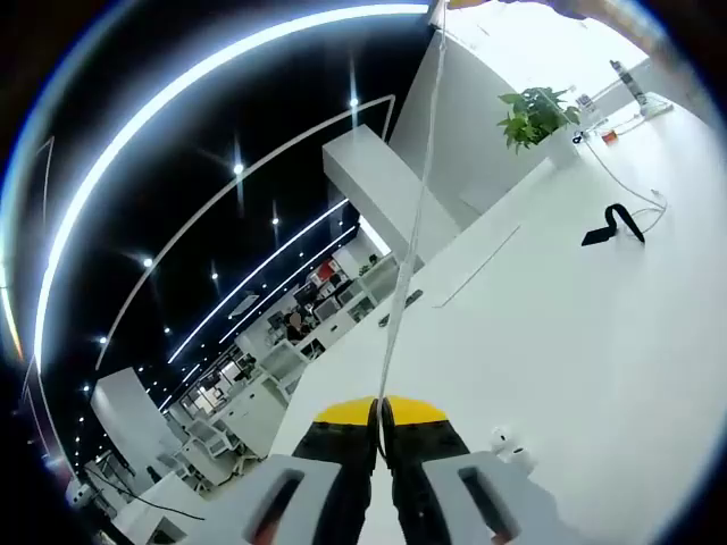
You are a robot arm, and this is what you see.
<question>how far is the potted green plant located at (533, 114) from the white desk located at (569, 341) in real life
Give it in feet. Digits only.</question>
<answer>2.8</answer>
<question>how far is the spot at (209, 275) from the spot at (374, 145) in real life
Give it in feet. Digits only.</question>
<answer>11.5</answer>
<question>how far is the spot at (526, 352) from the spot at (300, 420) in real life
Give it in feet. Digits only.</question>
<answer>1.5</answer>
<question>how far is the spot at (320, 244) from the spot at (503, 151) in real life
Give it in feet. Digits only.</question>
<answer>12.9</answer>
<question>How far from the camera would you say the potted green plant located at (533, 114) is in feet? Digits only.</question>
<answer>1.8</answer>
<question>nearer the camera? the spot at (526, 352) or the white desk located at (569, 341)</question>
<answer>white desk located at (569, 341)</answer>
